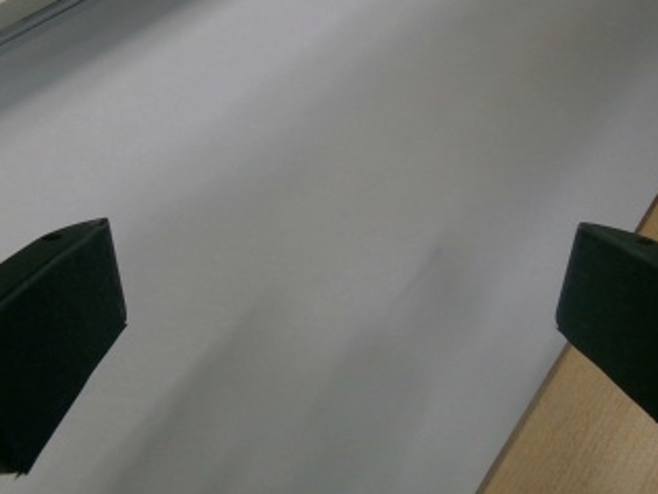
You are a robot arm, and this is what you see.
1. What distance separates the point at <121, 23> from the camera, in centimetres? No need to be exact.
The point at <121, 23> sits about 20 centimetres away.
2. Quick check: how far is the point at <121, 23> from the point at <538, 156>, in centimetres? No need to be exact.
Just about 19 centimetres.
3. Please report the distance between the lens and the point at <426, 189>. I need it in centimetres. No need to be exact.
I'd say 16 centimetres.
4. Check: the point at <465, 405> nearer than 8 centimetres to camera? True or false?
False.
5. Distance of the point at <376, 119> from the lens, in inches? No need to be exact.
Depth: 7 inches.
